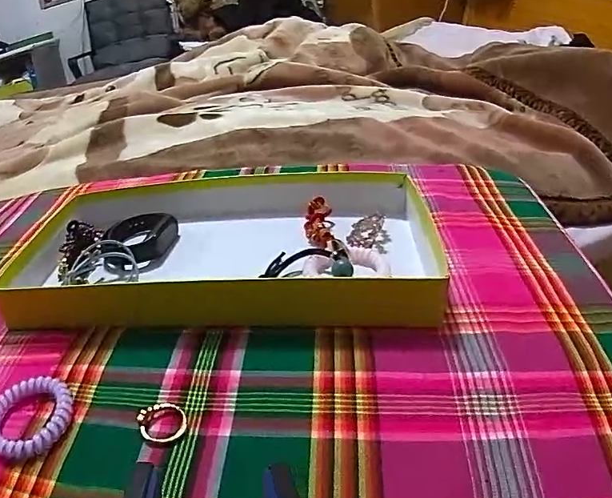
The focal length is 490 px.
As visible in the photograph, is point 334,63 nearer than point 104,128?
No

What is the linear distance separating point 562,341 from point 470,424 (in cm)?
9.3

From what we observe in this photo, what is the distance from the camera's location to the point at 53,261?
0.351 meters

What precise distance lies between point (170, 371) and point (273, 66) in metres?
1.052

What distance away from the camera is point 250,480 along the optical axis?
7.32 inches

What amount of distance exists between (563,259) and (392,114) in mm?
607

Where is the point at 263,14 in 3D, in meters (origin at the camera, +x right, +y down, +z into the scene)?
(-0.158, -1.211, 2.329)

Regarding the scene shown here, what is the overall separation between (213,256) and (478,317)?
18.5cm

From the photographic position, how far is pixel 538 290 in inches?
11.94

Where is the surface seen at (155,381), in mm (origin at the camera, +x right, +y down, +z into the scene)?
(-77, 68, 239)

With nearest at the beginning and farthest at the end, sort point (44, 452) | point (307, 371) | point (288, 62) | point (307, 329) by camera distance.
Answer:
point (44, 452) → point (307, 371) → point (307, 329) → point (288, 62)

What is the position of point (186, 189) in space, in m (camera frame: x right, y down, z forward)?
(-0.097, -0.051, 0.397)

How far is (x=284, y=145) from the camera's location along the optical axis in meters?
0.749

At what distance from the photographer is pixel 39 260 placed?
13.04 inches

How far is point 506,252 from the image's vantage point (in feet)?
1.133

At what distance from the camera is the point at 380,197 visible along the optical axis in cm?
39.1

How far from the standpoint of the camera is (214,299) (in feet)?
0.874

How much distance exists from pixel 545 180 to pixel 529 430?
1.771ft

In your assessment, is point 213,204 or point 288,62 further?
point 288,62

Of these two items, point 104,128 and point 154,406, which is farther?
point 104,128

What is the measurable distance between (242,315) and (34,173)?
2.131 feet

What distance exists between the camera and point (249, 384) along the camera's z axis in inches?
9.25

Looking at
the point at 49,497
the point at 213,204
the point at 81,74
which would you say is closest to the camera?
the point at 49,497
